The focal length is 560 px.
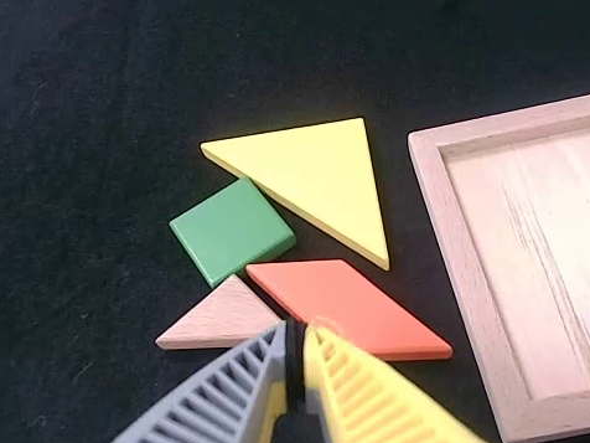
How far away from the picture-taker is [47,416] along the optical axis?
0.600 ft

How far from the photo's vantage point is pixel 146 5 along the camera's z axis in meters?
0.304

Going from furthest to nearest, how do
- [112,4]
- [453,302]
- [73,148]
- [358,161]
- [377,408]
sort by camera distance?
1. [112,4]
2. [73,148]
3. [358,161]
4. [453,302]
5. [377,408]

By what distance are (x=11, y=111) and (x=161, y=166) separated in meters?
0.090

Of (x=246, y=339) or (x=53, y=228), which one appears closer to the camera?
(x=246, y=339)

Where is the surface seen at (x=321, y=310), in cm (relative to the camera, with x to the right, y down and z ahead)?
(0.9, 2.9, 18.1)

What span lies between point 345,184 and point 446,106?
0.059 metres

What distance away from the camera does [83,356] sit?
0.632 ft

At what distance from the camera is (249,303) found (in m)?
0.188

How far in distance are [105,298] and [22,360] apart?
0.033m

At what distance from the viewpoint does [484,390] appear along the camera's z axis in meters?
0.161

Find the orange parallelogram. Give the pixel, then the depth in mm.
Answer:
[348,308], 181 mm

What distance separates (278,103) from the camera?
0.808ft

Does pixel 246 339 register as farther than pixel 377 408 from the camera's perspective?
Yes

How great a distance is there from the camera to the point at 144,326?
0.640 feet

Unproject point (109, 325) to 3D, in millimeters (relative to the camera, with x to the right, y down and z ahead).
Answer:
(-64, 36, 198)

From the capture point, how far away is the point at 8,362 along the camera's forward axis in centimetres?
19.7

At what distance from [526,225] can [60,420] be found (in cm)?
16.6
